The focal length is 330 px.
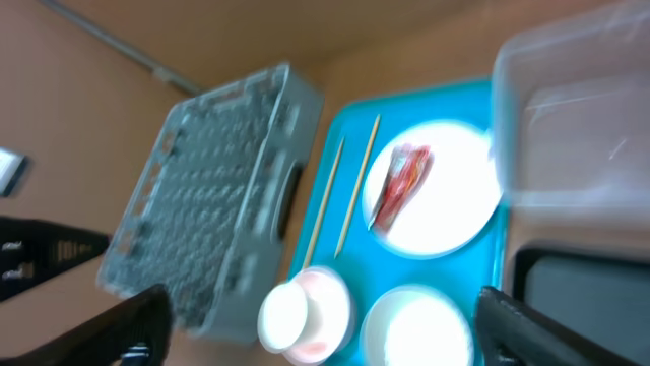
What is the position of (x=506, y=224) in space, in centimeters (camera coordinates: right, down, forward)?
(20.8, 4.8, 37.1)

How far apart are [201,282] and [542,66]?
655 mm

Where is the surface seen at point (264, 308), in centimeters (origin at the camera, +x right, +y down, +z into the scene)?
(-7.9, 17.4, 45.0)

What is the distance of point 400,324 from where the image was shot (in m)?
0.394

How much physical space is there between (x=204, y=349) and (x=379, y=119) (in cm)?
52.8

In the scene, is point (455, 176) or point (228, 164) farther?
point (228, 164)

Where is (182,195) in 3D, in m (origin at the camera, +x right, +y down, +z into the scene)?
(-0.356, 0.036, 0.838)

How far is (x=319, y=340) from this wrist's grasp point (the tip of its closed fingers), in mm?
378

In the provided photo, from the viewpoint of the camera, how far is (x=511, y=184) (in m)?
0.379

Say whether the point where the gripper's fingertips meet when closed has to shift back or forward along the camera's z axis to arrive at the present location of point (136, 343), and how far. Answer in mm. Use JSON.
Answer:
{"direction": "back", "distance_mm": 17}

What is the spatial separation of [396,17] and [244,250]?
483mm

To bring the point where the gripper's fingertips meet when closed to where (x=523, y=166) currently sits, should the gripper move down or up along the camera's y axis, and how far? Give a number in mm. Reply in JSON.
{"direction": "up", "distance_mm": 53}

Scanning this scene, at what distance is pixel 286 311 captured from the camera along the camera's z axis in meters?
0.430

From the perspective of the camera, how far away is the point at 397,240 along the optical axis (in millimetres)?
443

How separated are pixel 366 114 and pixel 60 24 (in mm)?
843

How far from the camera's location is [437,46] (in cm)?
54.4

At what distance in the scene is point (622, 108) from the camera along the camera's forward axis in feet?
1.144

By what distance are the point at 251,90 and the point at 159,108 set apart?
45.3cm

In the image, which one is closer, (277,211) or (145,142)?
(277,211)

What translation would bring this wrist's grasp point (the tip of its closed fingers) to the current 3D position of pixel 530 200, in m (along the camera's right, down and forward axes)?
(0.212, -0.015, 0.238)

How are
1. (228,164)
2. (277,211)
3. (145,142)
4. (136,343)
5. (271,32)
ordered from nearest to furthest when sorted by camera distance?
(136,343), (277,211), (271,32), (228,164), (145,142)

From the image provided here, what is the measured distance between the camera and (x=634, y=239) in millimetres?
304

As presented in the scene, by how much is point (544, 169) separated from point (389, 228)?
0.198 meters

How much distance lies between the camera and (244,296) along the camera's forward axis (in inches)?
20.50

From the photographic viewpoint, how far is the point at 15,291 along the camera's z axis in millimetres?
250

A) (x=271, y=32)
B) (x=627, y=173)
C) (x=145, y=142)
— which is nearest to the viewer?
(x=627, y=173)

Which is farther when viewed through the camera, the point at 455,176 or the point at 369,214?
the point at 369,214
